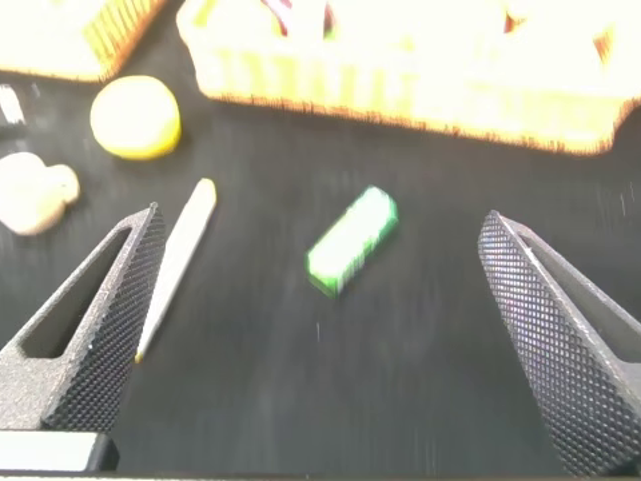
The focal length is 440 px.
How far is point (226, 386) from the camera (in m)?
0.30
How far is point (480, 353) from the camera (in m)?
0.29
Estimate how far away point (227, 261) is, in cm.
35.4
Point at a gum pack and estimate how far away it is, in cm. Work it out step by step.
Location: (353, 239)
Endpoints: (314, 283), (389, 195)
Apparent size = √((389 − 314)² + (283 − 195)²) = 116 px
Real size ≈ 9.2 cm
Distance = focal length × real size ÷ apparent size = 440 × 9.2 ÷ 116 = 34.9 cm
